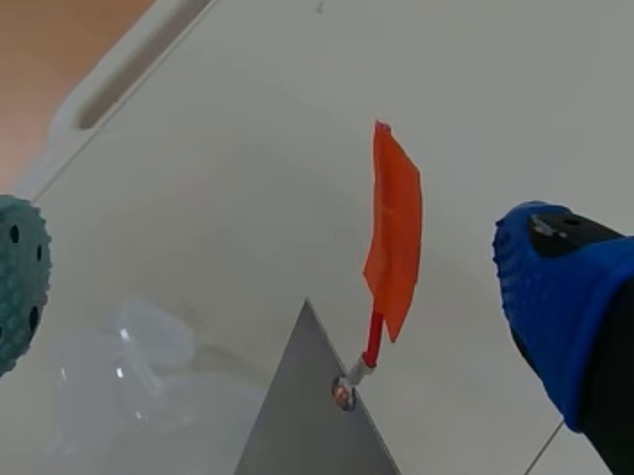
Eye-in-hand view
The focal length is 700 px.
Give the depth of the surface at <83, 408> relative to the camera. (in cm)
It's about 31.4 cm away.
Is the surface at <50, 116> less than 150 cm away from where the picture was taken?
yes
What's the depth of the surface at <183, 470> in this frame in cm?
About 29.1 cm from the camera.
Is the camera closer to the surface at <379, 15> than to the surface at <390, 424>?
no
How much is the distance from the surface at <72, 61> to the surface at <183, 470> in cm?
Best guess: 52.5 cm.
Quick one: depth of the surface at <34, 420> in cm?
It's roughly 31.8 cm from the lens.
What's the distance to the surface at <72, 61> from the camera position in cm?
Roughly 69.8 cm from the viewpoint.
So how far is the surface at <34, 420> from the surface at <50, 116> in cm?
Somewhere around 43.1 cm.
